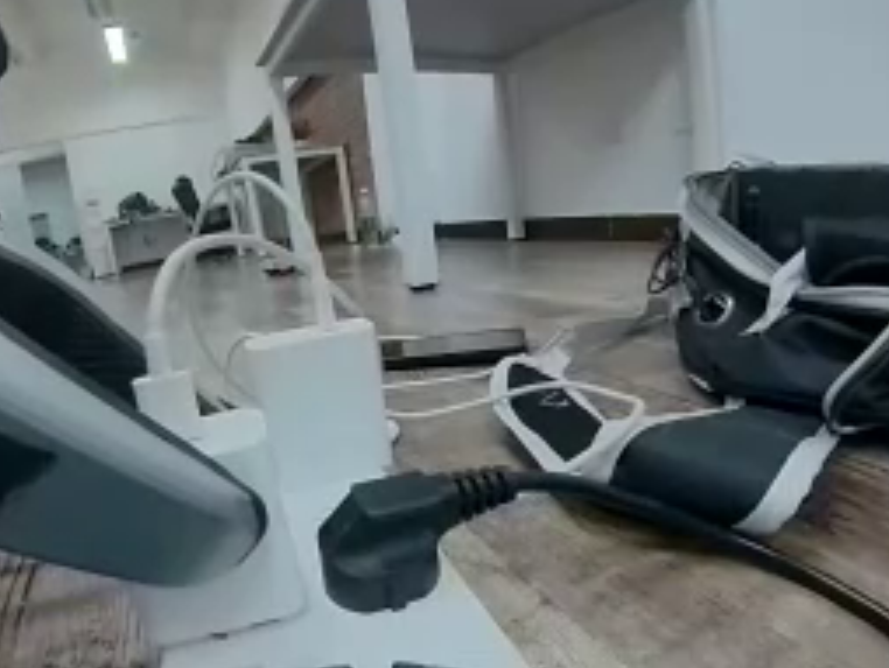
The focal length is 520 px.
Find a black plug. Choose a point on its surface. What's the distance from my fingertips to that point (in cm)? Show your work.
Where the fingertips would meet: at (344, 661), depth ≈ 10.7 cm
Black plug: at (376, 543), depth ≈ 14.5 cm
Ahead = object depth - fingertip depth = 14.5 - 10.7 = 3.8 cm
Right of the fingertips ≈ 0.7 cm
Down from the fingertips ≈ -1.6 cm
Straight-line distance = √(ahead² + right² + down²) = √(3.8² + 0.7² + (-1.6)²) = 4.2 cm
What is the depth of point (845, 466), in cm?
22.0
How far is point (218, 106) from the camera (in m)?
5.606
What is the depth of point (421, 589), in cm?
14.8
